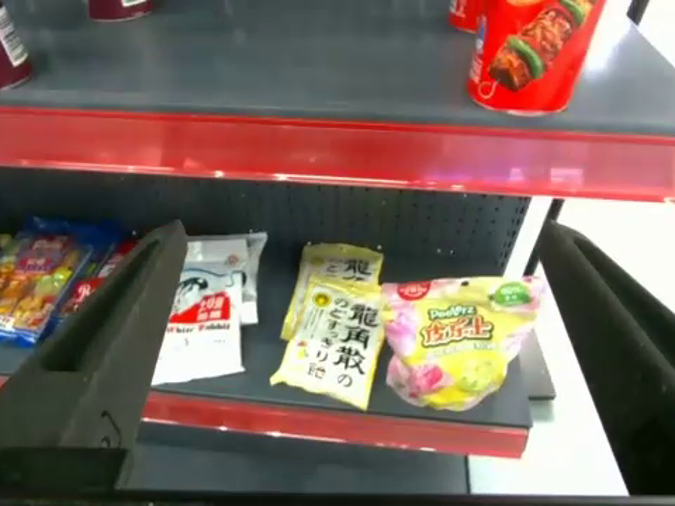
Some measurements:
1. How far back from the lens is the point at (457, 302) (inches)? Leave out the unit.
19.7
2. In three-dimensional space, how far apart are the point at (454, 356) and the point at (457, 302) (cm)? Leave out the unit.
7.6
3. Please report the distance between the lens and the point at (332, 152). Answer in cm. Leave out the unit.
28.9
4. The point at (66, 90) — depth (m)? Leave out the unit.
0.315
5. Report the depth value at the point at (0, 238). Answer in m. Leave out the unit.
0.793
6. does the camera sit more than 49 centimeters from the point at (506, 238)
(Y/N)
Y
